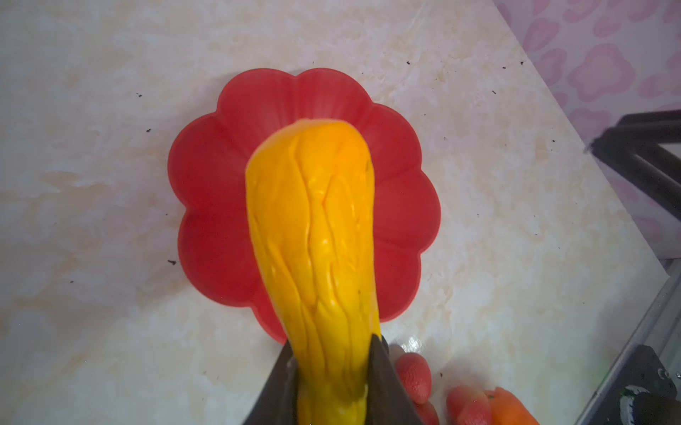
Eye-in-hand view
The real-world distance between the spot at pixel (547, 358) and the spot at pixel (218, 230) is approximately 16 in.
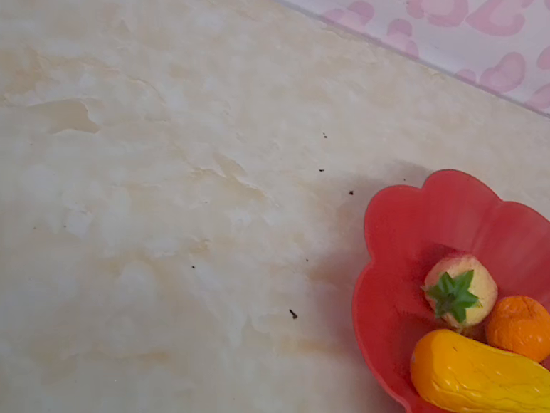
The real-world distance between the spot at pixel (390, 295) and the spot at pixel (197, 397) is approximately 6 in.
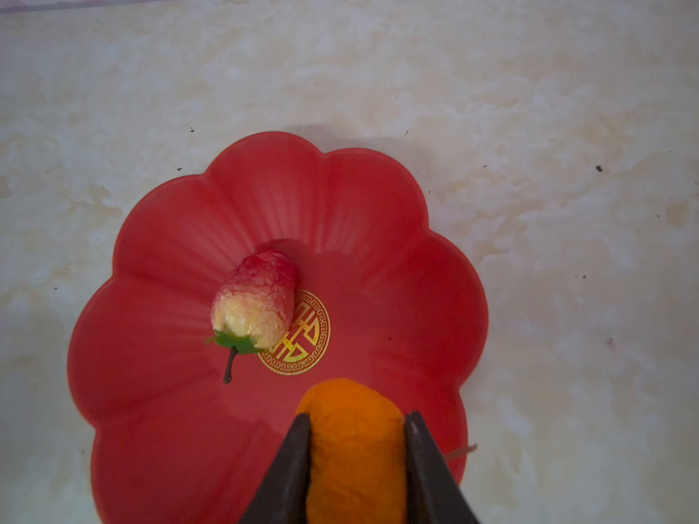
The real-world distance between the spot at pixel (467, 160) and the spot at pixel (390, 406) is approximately 8 in.
